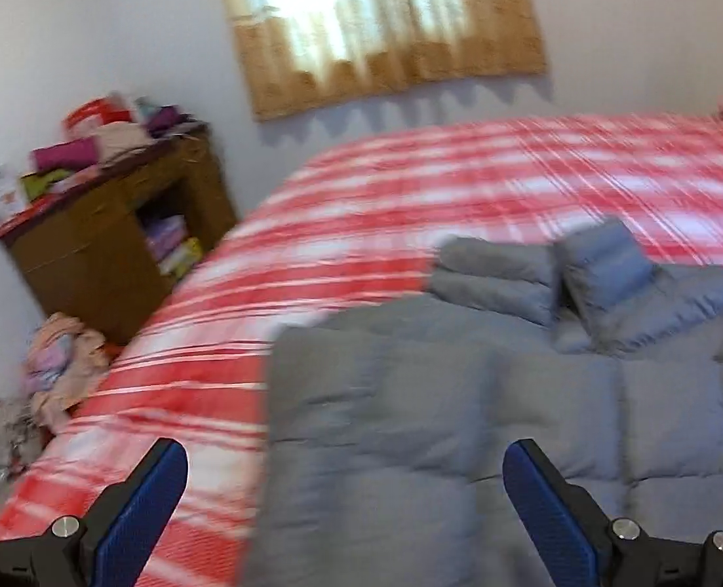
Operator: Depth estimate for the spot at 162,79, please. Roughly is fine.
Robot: 180 cm
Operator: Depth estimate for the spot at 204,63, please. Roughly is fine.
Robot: 175 cm
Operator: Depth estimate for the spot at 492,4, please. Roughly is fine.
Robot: 141 cm
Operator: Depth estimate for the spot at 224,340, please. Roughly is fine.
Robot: 37 cm
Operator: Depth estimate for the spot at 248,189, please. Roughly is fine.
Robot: 210 cm
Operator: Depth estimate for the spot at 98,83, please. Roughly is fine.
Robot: 169 cm
